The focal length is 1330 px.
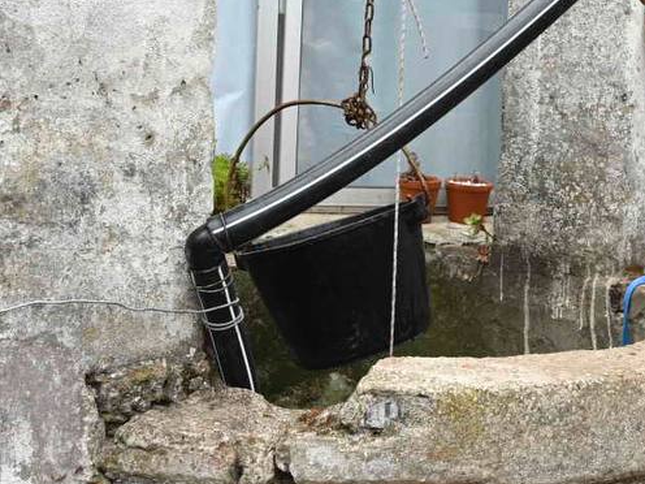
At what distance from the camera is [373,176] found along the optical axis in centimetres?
465

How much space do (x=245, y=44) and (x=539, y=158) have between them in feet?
4.63

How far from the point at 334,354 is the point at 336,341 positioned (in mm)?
30

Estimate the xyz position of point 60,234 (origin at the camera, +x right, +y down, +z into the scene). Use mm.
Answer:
(-393, -14, 2108)

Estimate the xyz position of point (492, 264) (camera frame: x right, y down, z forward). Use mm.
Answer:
(444, 61, 3479)

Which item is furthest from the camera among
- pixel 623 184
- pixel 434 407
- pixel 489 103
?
pixel 489 103

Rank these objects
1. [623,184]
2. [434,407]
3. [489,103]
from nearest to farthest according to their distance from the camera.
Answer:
[434,407], [623,184], [489,103]

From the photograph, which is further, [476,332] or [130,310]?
[476,332]

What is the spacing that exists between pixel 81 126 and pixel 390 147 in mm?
479

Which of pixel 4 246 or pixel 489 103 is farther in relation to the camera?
pixel 489 103

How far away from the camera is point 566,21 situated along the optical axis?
3.28m

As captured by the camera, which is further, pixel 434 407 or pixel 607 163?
pixel 607 163

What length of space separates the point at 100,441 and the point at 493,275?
1.57m

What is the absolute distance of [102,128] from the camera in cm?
213

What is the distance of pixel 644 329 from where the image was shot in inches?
116

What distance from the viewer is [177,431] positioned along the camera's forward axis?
82.4 inches

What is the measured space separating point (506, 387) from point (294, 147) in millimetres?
2561

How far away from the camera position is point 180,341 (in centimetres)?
225

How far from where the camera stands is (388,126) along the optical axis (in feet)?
7.05

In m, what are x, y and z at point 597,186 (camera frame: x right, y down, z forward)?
(0.67, -0.13, 3.22)

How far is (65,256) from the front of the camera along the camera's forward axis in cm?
212

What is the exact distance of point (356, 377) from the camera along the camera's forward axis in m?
3.24

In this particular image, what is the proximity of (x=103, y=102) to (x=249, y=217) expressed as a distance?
0.29 meters
